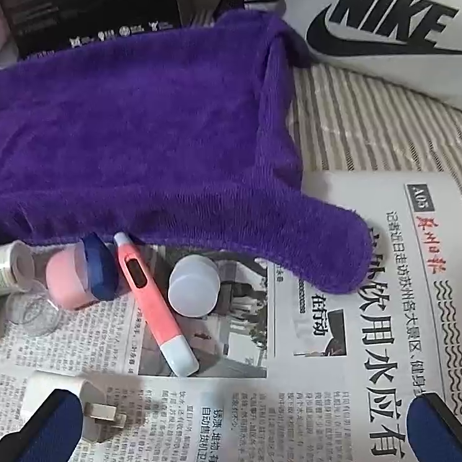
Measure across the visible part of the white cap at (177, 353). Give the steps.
True size ≈ 1.8 cm
Opposite edges: (170, 339), (189, 375)
Size in pixels = √((189 - 170)² + (375 - 339)²) = 41 px
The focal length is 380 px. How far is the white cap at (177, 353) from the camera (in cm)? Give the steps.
Distance = focal length · true size / size in pixels = 380 · 1.8 / 41 = 16.7 cm
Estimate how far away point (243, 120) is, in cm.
24.9
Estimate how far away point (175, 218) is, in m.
0.186
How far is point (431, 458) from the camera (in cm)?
8.7
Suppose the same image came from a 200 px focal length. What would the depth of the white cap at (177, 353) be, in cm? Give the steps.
Distance = focal length · true size / size in pixels = 200 · 1.8 / 41 = 8.8 cm
